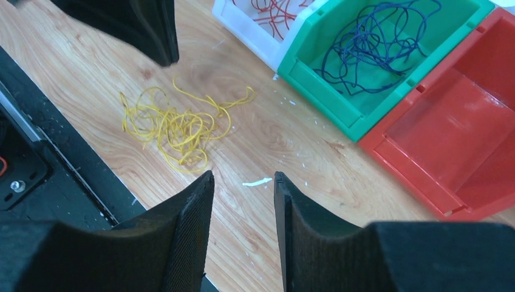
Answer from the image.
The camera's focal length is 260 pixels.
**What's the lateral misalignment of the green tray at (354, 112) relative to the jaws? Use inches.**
Right by 4.2 in

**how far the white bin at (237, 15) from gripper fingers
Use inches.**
9.5 in

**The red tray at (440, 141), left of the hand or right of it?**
Right

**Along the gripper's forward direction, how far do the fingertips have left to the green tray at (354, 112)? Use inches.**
4.6 in

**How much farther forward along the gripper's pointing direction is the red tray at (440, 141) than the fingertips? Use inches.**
4.4 in

